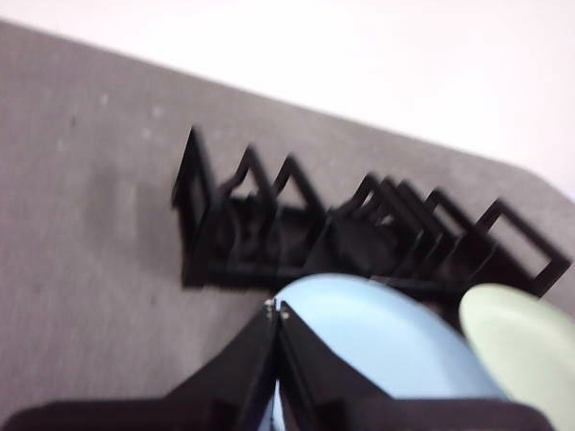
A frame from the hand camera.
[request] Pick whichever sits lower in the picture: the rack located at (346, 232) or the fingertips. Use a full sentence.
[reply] In the picture, the fingertips appear lower than the rack located at (346, 232).
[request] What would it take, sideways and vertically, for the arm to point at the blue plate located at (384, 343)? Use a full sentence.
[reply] In the plane at right angles to the fingers, the tool must move to align with the blue plate located at (384, 343) by 3.5 inches to the right and 5.8 inches down.
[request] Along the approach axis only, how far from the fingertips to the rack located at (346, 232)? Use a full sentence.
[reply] The along-axis distance from the fingertips to the rack located at (346, 232) works out to 12.3 inches.
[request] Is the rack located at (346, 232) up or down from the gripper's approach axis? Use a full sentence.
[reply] For pointing at the rack located at (346, 232), the required vertical shift in the gripper frame is down.
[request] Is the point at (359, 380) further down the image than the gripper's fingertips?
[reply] Yes.
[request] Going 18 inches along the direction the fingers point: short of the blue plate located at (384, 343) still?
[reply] no
